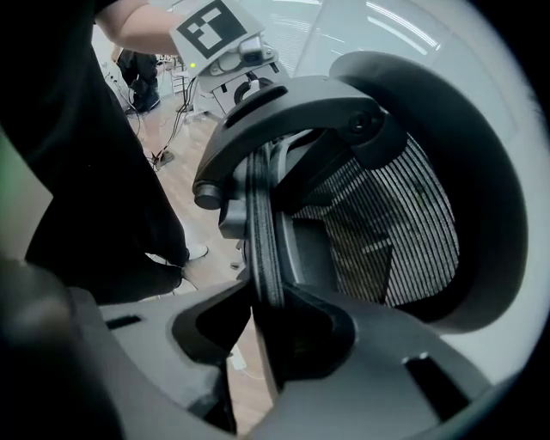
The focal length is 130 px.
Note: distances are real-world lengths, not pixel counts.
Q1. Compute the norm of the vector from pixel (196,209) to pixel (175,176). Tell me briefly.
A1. Just about 0.55m.

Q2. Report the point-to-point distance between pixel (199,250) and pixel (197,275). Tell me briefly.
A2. approx 0.21m

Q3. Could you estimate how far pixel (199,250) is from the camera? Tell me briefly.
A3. Roughly 0.99m from the viewpoint.

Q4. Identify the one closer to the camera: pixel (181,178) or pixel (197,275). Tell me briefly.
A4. Looks like pixel (197,275).

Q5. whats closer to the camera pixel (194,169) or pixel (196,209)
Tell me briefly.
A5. Pixel (196,209) sits closer.

